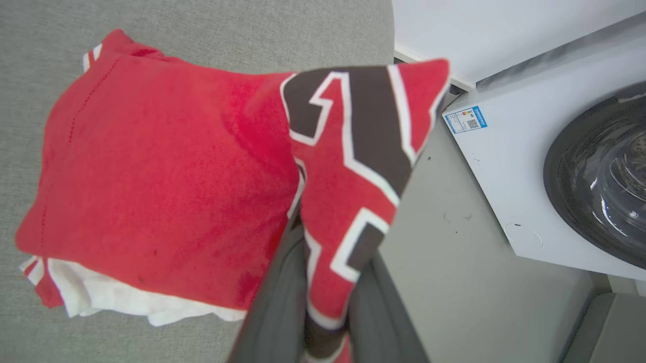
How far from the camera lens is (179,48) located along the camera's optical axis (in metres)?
0.183

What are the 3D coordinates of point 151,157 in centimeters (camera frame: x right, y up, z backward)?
(-8.8, 1.1, -12.8)

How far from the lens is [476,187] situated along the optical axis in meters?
0.939

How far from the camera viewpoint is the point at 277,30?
0.721ft

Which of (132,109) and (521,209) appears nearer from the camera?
(132,109)

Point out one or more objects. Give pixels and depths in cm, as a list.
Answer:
- garment (161, 167): 12.8 cm
- white washing machine (555, 167): 59.5 cm

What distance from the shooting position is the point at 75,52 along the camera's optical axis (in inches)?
6.07

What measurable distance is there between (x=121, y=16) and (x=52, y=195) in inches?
5.07

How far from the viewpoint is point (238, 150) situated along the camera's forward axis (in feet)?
0.417

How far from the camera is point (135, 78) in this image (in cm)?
13.1

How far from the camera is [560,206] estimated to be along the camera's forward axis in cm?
64.6

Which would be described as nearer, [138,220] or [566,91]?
[138,220]

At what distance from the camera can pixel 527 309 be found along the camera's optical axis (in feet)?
3.113

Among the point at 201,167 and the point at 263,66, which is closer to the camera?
the point at 201,167

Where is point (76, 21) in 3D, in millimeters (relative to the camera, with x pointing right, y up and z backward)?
(-162, 104, -155)

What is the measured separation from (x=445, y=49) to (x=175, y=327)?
0.774 meters

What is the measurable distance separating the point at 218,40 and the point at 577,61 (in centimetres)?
67.6
